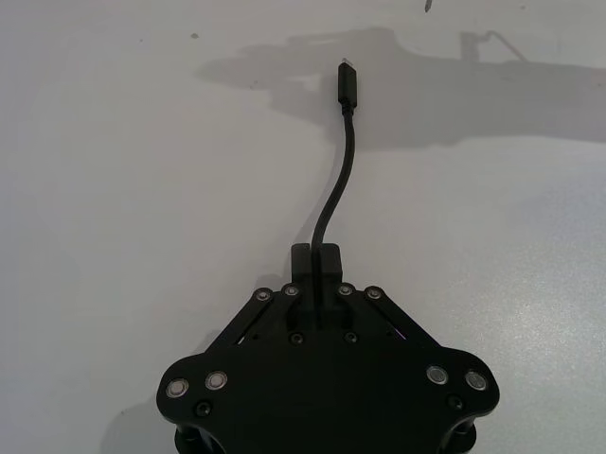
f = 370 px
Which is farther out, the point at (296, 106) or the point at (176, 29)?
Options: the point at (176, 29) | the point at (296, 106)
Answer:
the point at (176, 29)
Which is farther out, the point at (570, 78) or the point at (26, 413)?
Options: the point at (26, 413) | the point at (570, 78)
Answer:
the point at (570, 78)
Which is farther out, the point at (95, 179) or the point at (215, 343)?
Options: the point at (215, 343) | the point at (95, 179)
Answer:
the point at (95, 179)
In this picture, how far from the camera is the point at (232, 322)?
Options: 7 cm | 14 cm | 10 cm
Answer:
14 cm
